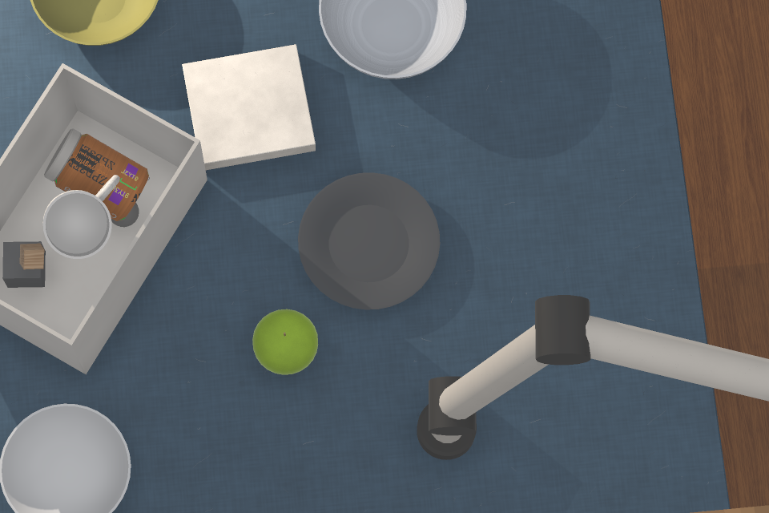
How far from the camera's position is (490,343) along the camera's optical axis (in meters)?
3.029

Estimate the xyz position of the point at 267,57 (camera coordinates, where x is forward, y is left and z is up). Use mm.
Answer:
(3090, 153, 261)

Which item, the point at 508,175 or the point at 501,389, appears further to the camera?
the point at 508,175

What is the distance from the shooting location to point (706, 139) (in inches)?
147.44

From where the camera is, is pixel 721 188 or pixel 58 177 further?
pixel 721 188

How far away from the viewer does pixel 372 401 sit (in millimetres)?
3006

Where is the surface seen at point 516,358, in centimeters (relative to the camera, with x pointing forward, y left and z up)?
(253.4, -14.2, -11.0)

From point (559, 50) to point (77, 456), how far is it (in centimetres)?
82.9

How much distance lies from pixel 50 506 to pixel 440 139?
0.693 m

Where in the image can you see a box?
(249, 107)

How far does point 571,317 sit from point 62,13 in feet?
3.311

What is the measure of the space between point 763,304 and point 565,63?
0.731 meters

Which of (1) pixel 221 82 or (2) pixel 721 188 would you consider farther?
(2) pixel 721 188

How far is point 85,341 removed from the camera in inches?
114.21

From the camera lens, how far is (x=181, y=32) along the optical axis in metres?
3.128

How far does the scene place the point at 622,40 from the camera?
3139mm

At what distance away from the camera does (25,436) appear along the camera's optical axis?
2.958 meters

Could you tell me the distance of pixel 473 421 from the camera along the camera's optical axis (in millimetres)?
2821
